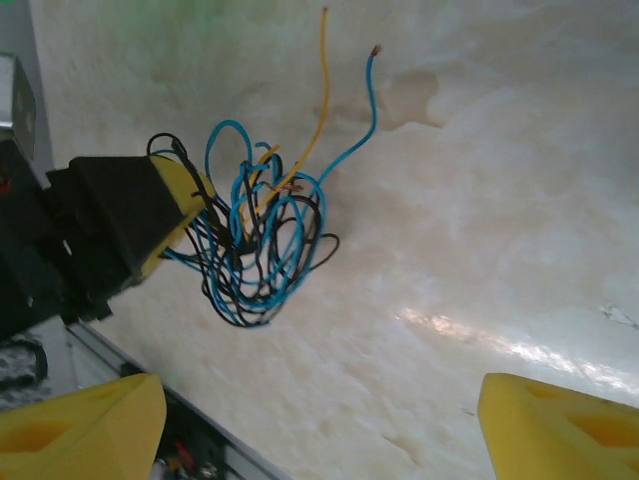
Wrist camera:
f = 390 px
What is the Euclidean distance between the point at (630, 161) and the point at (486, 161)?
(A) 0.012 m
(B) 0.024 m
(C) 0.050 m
C
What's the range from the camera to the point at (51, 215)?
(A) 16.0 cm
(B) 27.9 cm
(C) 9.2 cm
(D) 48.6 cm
A
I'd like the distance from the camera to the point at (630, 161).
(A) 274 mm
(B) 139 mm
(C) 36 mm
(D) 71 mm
B
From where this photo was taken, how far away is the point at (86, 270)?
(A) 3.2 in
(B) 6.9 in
B
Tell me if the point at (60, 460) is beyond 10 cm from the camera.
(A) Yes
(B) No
B
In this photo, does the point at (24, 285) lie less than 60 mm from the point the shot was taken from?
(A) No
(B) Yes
A
